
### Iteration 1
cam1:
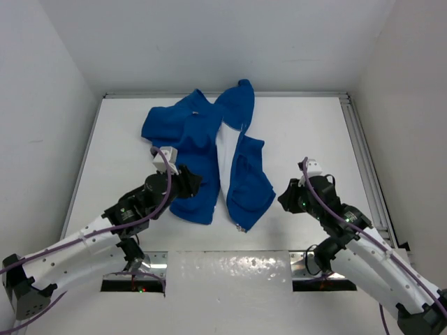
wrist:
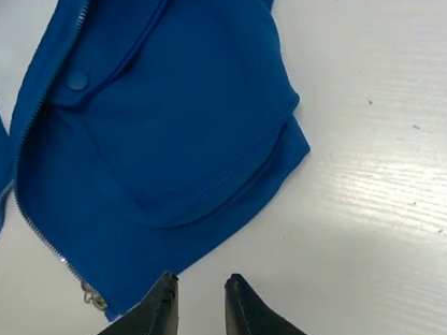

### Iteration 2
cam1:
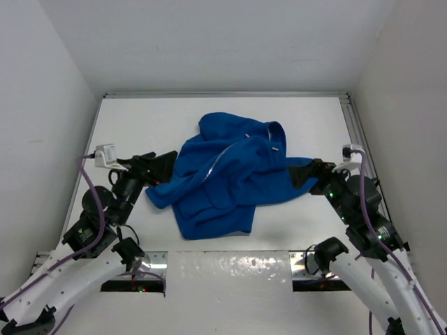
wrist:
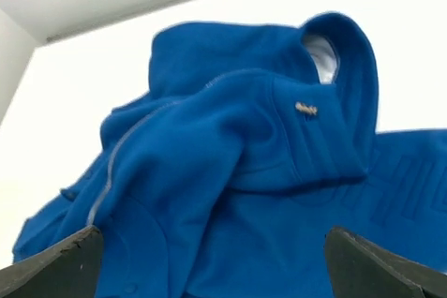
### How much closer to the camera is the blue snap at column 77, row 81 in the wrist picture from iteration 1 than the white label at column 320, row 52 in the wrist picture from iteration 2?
22.2 centimeters

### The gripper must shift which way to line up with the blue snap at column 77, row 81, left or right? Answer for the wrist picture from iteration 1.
Left

